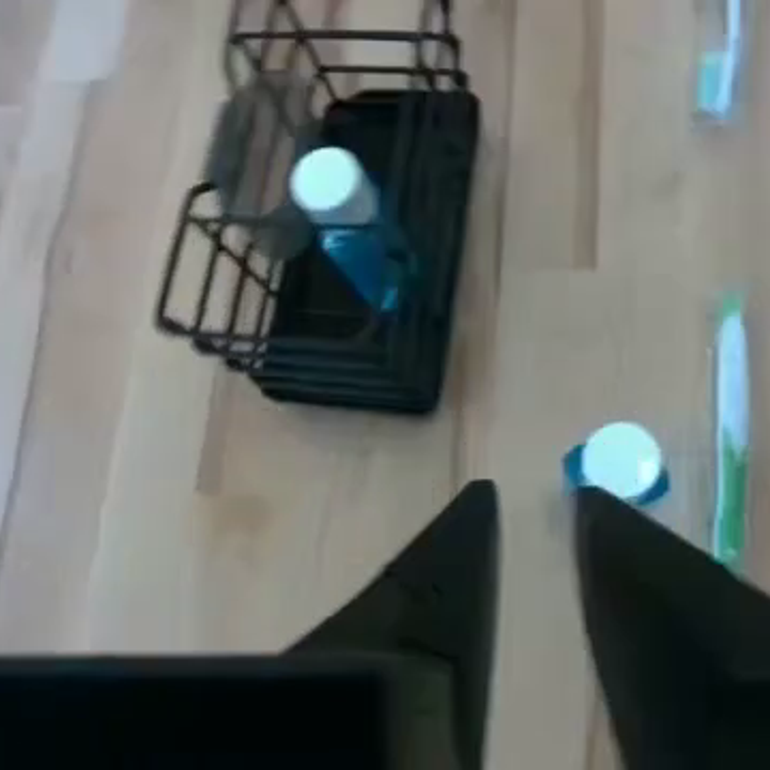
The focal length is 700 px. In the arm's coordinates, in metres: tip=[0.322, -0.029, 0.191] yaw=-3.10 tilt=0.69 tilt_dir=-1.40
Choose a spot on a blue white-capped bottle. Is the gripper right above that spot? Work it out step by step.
Blue white-capped bottle: pixel (334, 195)
Going straight down, the gripper lands at: (546, 587)
Error right in the image: about -0.069 m
Error up in the image: about 0.127 m
Image right, in the arm's axes = (cos(yaw), sin(yaw)) = (cos(-3.10), sin(-3.10)) = (-0.999, -0.042)
Image up, in the arm's axes = (-sin(yaw), cos(yaw)) = (0.042, -0.999)
Move = error right * image right + error up * image up = -0.069 * (-0.999, -0.042) + 0.127 * (0.042, -0.999) = (0.074, -0.124) m
New position = tip + move = (0.322, -0.029) + (0.074, -0.124) = (0.396, -0.153) m
Distance to move = sqrt(0.074^2 + (-0.124)^2) = 0.144 m
Lined up (within 0.02 m)? 0.144 >= 0.02, so no
